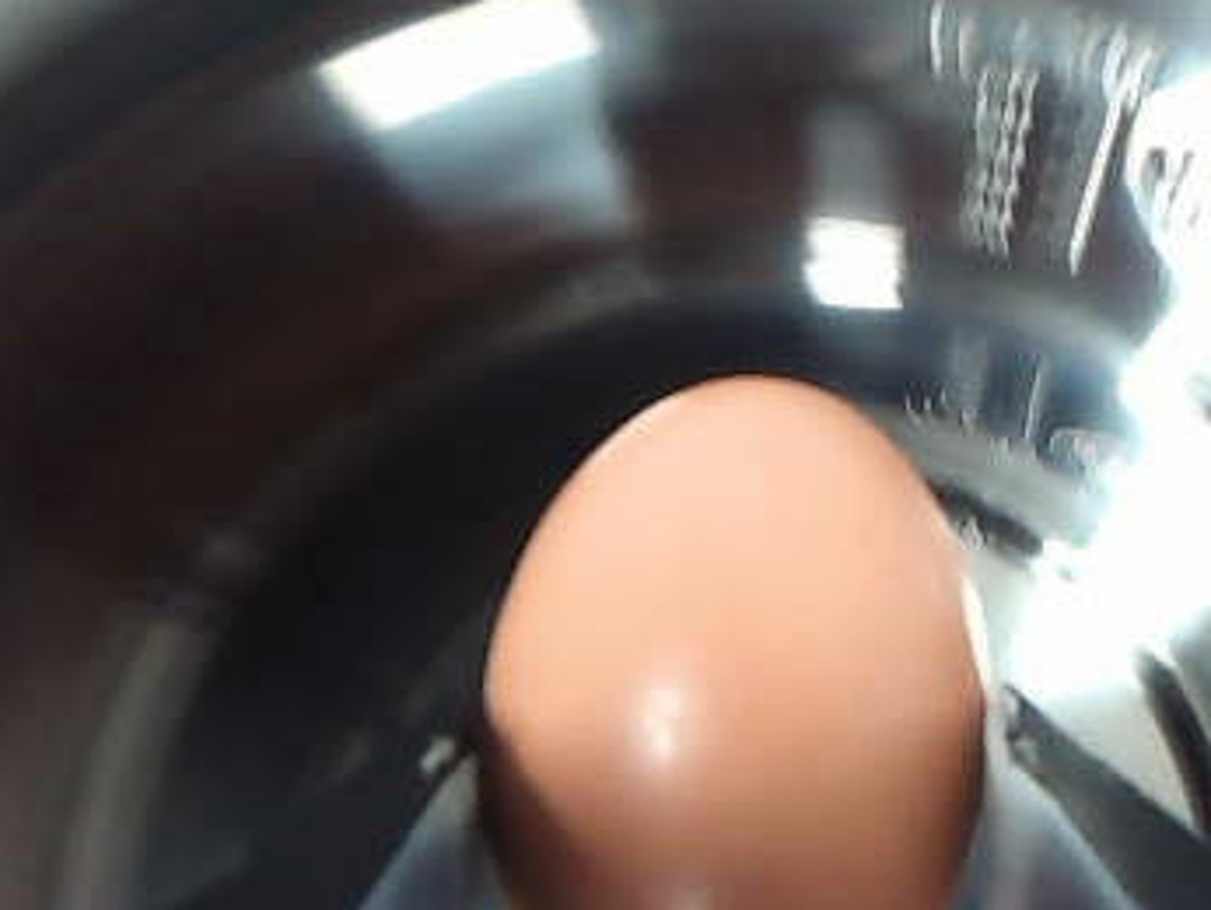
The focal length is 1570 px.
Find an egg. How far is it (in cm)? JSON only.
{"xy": [733, 698], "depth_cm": 11.0}
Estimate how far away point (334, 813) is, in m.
0.105
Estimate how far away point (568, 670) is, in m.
0.115
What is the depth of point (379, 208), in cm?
20.4
